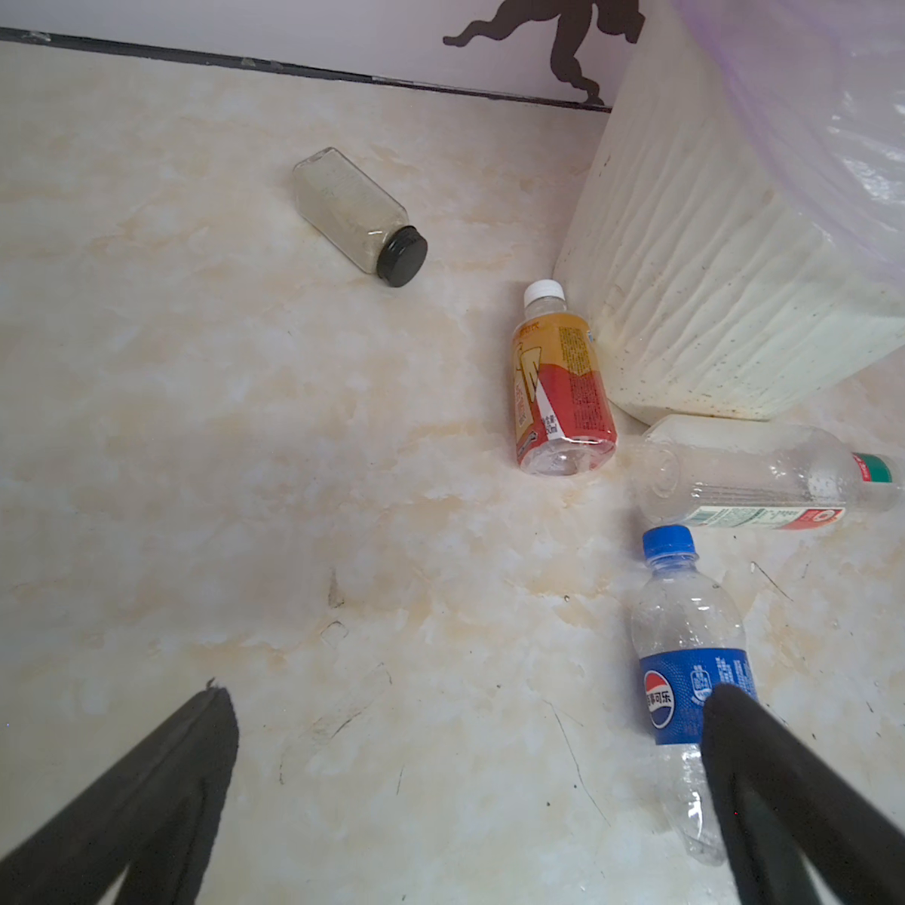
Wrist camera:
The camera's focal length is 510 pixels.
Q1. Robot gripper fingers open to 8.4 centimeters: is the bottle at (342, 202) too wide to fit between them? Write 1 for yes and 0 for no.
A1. 0

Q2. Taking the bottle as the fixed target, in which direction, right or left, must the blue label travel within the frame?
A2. left

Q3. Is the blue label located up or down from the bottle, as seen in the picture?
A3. down

